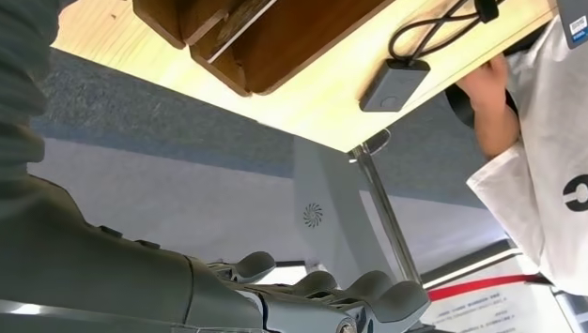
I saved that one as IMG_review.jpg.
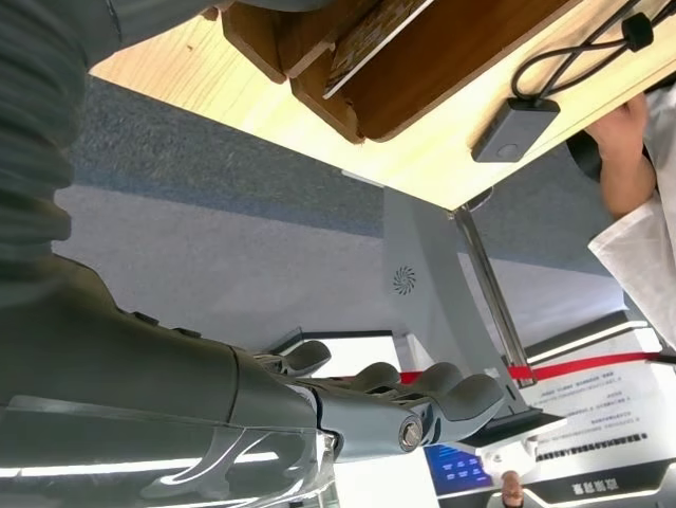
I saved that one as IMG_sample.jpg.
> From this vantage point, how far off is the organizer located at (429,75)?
15.1 cm
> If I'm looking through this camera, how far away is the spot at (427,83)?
15.1 cm
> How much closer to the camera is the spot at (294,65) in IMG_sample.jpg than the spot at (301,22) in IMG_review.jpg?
2.5 cm
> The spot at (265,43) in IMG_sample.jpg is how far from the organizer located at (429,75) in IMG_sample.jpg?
5.5 cm
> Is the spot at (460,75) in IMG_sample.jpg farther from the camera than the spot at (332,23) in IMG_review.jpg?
no
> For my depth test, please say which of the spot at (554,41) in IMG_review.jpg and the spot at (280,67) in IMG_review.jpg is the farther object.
the spot at (554,41) in IMG_review.jpg
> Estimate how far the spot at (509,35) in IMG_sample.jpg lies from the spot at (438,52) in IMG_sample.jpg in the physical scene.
2.5 cm
